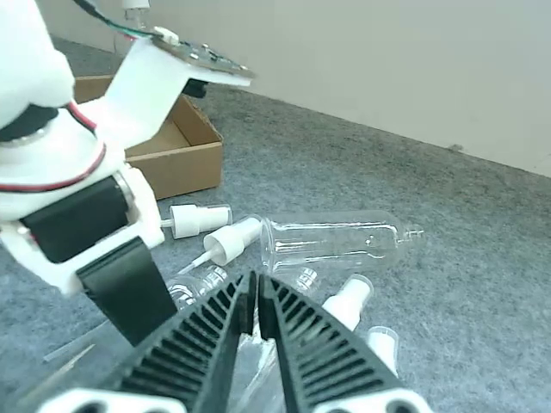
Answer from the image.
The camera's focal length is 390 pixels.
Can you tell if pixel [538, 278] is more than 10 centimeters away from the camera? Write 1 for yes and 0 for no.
1
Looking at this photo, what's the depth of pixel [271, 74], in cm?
about 45.0 centimeters
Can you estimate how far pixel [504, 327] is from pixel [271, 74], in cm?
about 34.4 centimeters
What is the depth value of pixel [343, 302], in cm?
about 22.1 centimeters
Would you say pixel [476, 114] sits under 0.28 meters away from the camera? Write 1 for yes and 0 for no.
0
